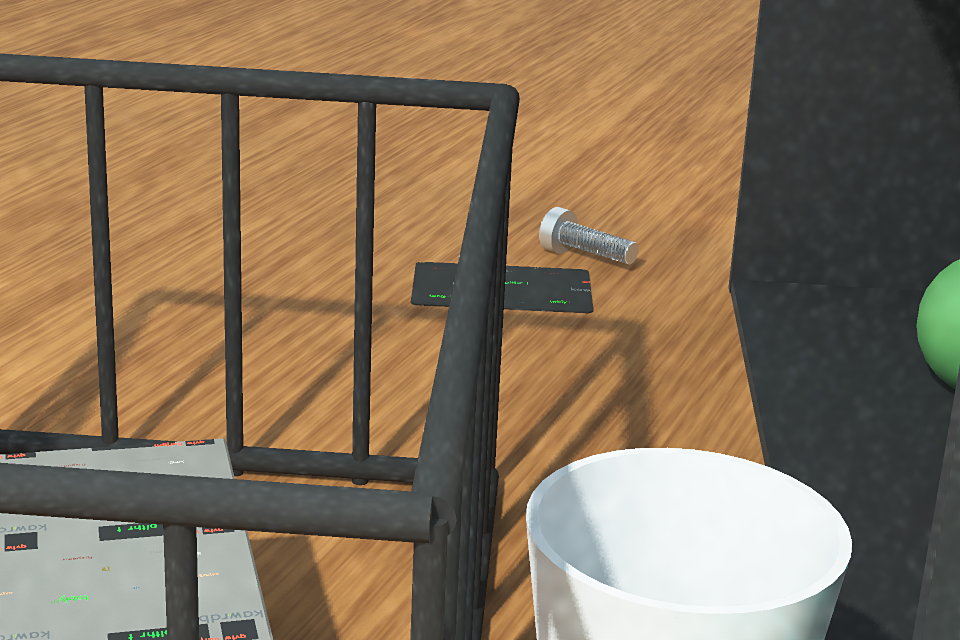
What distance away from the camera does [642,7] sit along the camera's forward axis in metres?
1.388

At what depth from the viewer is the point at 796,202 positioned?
806mm

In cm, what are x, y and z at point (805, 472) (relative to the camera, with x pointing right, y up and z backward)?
(12.4, -5.8, -64.4)

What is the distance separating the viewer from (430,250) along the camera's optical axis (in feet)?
2.825

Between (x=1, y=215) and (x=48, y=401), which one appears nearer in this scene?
(x=48, y=401)

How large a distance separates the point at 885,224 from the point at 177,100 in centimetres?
48.5

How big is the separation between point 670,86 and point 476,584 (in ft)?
2.260

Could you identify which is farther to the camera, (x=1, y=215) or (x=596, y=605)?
(x=1, y=215)

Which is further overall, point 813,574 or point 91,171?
point 91,171

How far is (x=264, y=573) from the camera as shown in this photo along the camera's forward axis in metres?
0.576

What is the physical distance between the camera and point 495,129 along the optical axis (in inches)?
20.70

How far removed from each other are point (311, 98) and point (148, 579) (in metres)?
0.196

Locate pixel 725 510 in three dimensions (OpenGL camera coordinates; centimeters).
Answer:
(6.8, -5.3, -47.1)

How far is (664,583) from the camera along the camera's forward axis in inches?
18.91

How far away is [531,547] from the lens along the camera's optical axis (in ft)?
1.403

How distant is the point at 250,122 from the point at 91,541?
61.4 cm

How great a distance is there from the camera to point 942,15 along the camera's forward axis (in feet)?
2.516

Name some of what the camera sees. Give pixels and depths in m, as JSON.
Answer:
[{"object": "card", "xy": [519, 287], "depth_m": 0.819}]
